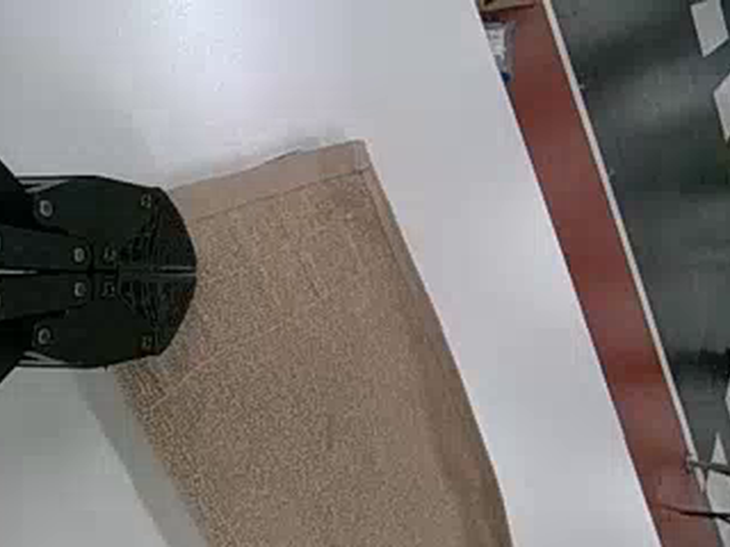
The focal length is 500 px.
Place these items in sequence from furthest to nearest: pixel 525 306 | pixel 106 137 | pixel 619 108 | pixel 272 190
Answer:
pixel 619 108 > pixel 525 306 > pixel 272 190 > pixel 106 137

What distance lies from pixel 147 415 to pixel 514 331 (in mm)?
279

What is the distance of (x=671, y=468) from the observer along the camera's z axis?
2840 mm

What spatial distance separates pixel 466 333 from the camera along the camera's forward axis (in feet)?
1.130

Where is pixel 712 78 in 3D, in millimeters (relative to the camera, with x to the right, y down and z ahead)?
(3834, -2154, 5419)

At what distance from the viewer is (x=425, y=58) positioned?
357mm

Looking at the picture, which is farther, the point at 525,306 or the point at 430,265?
the point at 525,306

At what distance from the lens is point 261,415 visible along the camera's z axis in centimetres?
22.1

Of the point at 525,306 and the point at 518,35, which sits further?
the point at 518,35

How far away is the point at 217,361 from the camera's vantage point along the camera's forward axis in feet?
0.695

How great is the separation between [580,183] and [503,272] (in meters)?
2.390

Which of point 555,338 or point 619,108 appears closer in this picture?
point 555,338

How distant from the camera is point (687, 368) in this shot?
10.874 ft

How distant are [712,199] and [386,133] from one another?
539.9 centimetres

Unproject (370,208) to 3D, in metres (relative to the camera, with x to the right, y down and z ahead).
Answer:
(0.003, -0.037, 0.284)

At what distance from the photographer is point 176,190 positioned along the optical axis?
0.212 metres

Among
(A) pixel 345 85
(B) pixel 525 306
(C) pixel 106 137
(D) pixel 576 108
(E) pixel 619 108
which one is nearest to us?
(C) pixel 106 137

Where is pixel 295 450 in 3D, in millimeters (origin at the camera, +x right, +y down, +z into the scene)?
(-33, 83, 230)

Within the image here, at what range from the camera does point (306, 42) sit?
284mm

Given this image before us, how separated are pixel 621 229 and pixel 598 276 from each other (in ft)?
1.658

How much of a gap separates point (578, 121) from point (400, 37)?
2.610m

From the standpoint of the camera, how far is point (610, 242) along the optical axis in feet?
8.823

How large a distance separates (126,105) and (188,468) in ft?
0.510
